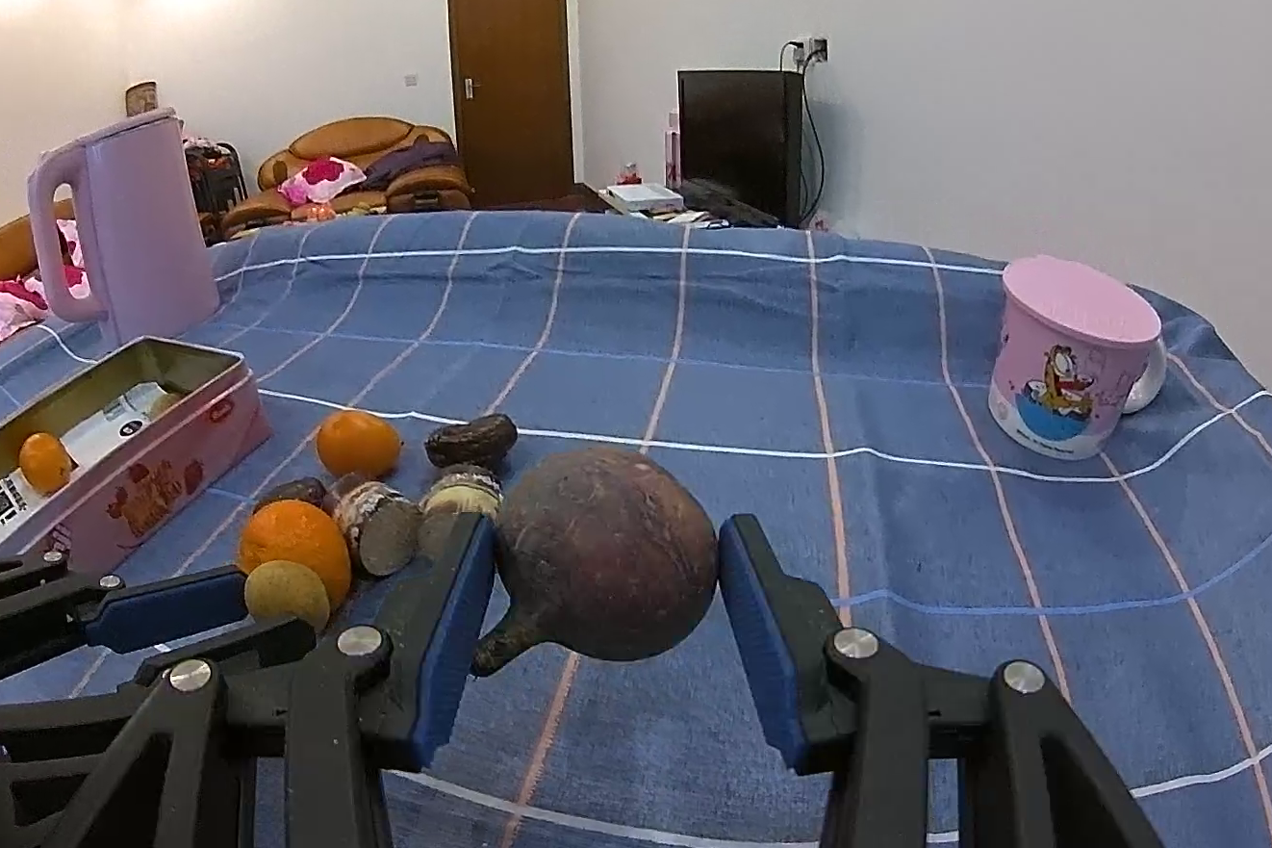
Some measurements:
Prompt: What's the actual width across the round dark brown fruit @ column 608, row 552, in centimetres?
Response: 4.3

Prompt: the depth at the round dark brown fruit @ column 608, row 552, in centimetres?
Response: 10.3

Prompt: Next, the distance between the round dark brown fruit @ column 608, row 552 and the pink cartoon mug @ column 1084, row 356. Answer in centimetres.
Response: 26.6

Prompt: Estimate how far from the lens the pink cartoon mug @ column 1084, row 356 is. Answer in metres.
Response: 0.219

